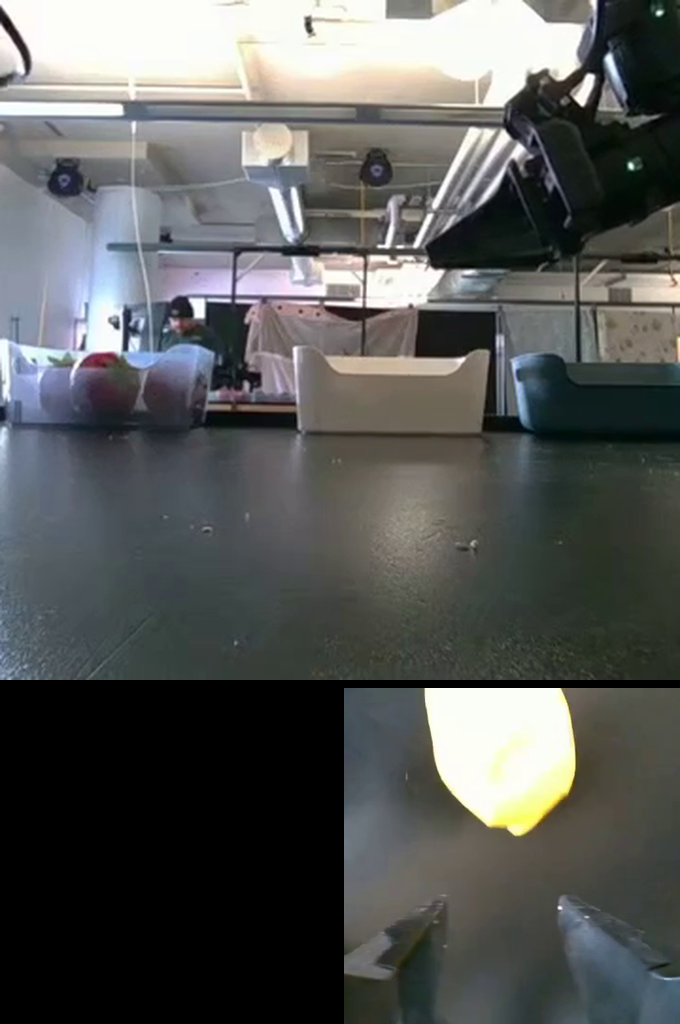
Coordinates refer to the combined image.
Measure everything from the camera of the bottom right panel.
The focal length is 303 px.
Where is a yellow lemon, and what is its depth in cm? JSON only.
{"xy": [501, 753], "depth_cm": 9.2}
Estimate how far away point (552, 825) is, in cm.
15.0
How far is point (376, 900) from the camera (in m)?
0.16
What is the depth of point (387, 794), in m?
0.14
